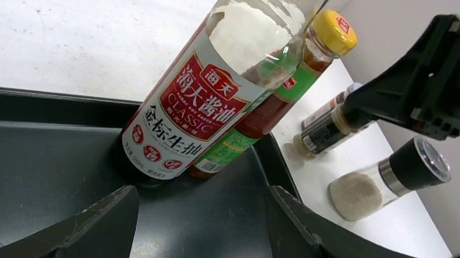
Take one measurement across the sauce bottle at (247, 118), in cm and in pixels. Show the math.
Real size: about 18.9 cm
Endpoints: (192, 174), (346, 20)
Size in the image = sqrt((346 - 192)^2 + (174 - 20)^2) = 218 px
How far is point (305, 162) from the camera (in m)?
0.482
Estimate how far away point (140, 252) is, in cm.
27.7
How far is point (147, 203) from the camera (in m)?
0.304
